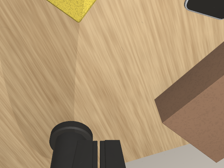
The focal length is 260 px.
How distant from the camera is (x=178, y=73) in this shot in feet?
1.547

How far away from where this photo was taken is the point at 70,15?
0.370 meters

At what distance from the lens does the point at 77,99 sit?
0.489m

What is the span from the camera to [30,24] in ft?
1.327

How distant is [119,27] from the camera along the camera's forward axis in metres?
0.417

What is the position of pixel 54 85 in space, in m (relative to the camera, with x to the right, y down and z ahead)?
(-0.106, 0.002, 0.468)

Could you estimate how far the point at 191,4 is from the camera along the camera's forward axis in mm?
396

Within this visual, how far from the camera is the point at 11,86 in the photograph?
1.523 feet

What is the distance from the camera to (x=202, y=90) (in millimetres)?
413

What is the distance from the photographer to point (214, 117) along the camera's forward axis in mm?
443

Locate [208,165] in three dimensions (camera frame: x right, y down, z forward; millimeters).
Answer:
(263, 221, 698)
